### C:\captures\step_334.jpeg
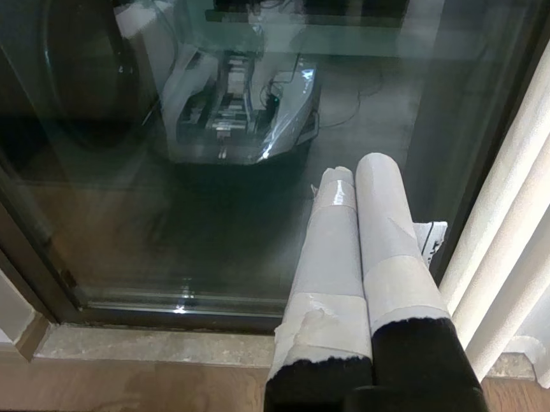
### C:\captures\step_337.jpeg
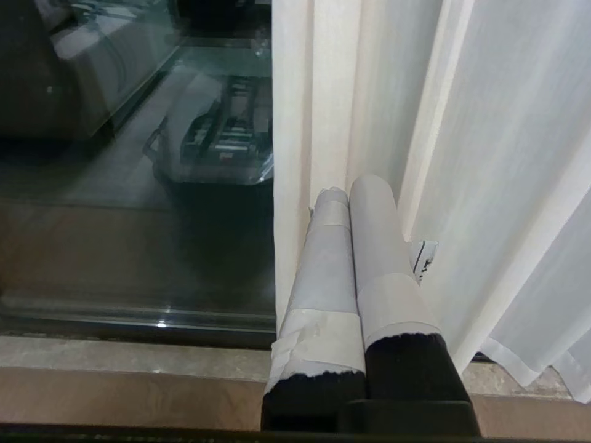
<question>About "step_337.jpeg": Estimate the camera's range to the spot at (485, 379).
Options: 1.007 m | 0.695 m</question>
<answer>1.007 m</answer>
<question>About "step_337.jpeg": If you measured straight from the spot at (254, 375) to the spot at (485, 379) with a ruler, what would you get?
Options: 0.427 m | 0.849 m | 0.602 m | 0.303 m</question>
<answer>0.602 m</answer>
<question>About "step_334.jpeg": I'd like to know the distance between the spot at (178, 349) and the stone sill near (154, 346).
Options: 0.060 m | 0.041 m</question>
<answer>0.060 m</answer>
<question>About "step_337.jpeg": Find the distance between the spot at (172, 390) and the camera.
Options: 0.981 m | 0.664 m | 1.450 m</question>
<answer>0.981 m</answer>
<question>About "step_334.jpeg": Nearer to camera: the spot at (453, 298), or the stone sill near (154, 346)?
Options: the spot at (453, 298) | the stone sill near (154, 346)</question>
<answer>the spot at (453, 298)</answer>
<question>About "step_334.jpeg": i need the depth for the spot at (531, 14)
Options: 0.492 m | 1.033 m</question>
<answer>0.492 m</answer>
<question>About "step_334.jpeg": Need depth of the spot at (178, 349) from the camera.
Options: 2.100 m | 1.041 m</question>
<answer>1.041 m</answer>
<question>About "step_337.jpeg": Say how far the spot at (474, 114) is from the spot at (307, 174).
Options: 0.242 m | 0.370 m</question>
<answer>0.242 m</answer>
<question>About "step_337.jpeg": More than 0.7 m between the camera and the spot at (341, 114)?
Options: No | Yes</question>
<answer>No</answer>
